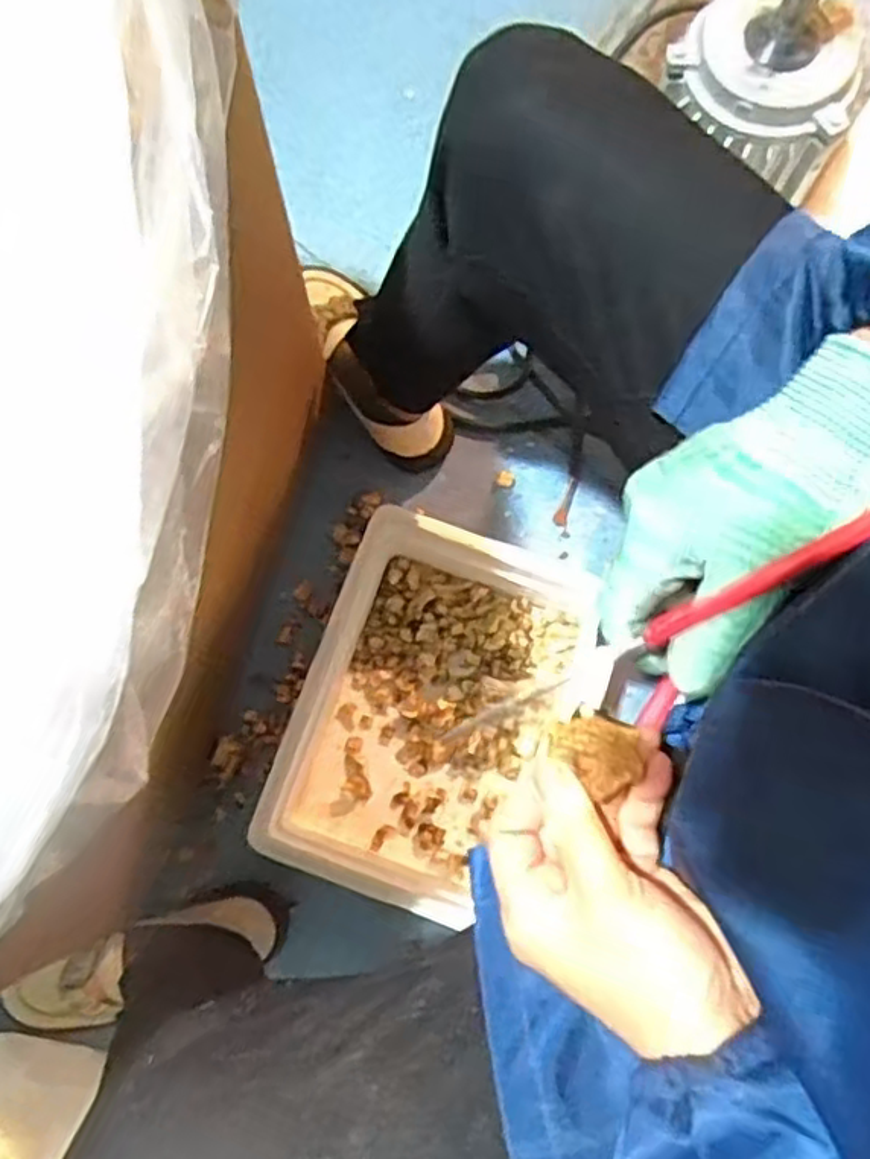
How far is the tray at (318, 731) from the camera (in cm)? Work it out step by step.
Edge pixels: (511, 546), (371, 898)
Real size ≈ 32.0 cm
Apparent size = √((511 − 371)² + (898 − 546)²) = 379 px
Focal length ≈ 870 px
Distance from the camera = focal length × real size ÷ apparent size = 870 × 32.0 ÷ 379 = 73.5 cm
